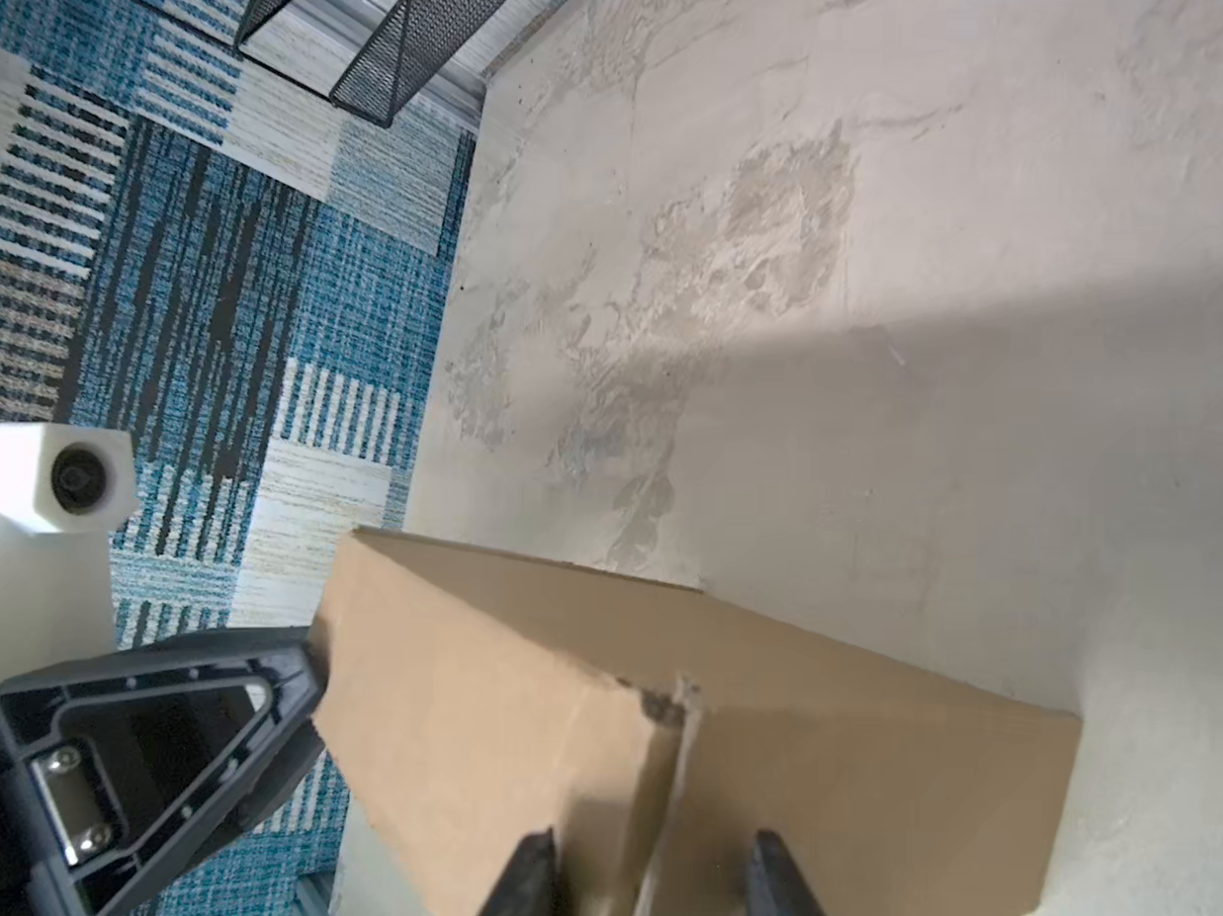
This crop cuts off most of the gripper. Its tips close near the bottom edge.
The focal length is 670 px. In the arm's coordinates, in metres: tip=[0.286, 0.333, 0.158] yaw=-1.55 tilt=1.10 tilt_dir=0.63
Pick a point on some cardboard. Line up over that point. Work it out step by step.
Cardboard: at (598, 707)
Spot straight below the gripper: (643, 879)
Offset right in the image ≈ 0.004 m
Offset up in the image ≈ 0.022 m
Image right, in the arm's axes = (cos(yaw), sin(yaw)) = (cos(-1.55), sin(-1.55)) = (0.021, -1.000)
Image up, in the arm's axes = (-sin(yaw), cos(yaw)) = (1.000, 0.021)
Move = offset right × image right + offset up × image up = 0.004 × (0.021, -1.000) + 0.022 × (1.000, 0.021) = (0.022, -0.004) m
Goal = tip + move = (0.286, 0.333) + (0.022, -0.004) = (0.308, 0.329) m
Distance to move = √(0.022² + (-0.004)²) = 0.022 m
Lined up before the move (within 0.02 m)? 0.022 ≥ 0.02, so no
